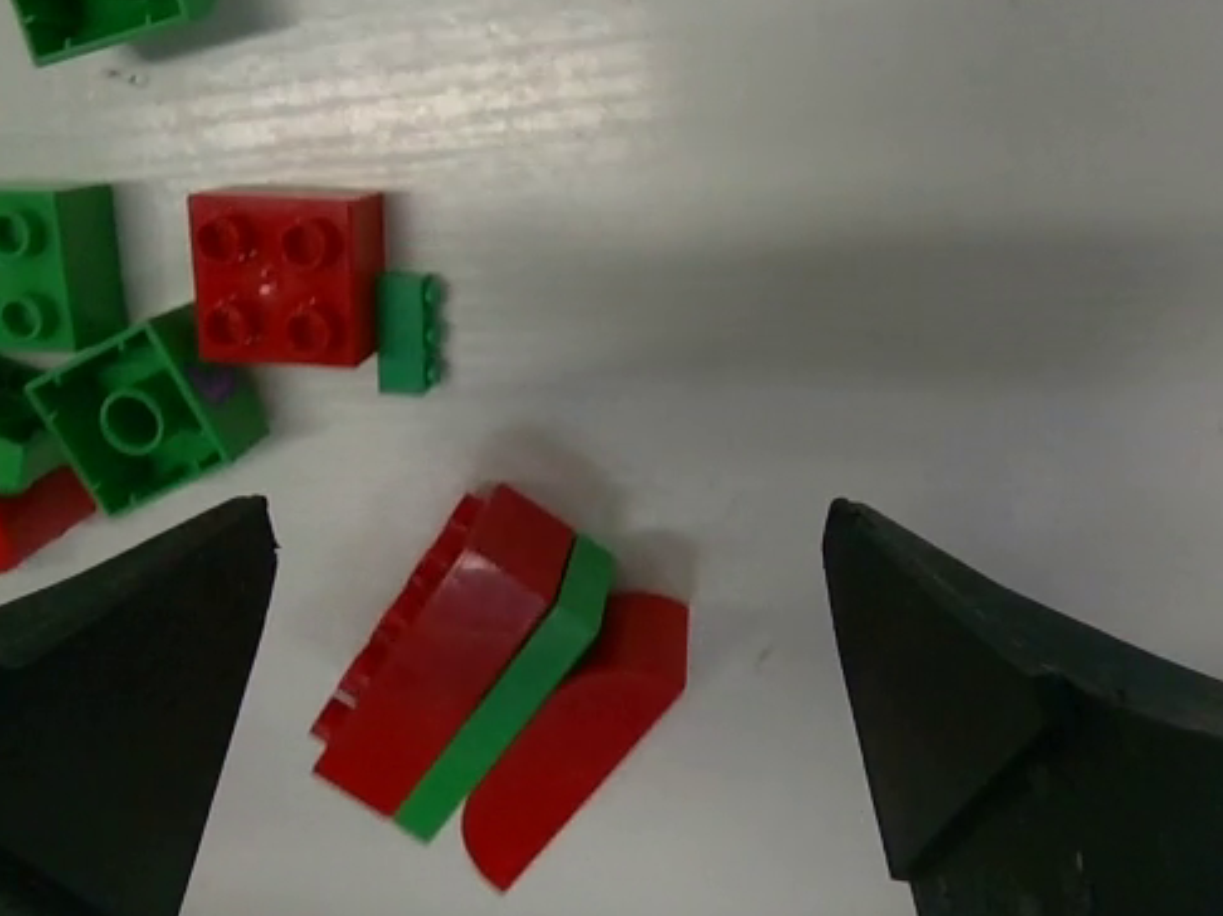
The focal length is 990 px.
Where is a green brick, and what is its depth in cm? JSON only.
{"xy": [569, 627], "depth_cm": 18.1}
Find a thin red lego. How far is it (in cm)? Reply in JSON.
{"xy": [290, 262], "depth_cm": 17.8}
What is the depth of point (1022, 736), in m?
0.08
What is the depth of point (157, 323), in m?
0.18
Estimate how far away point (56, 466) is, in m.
0.20
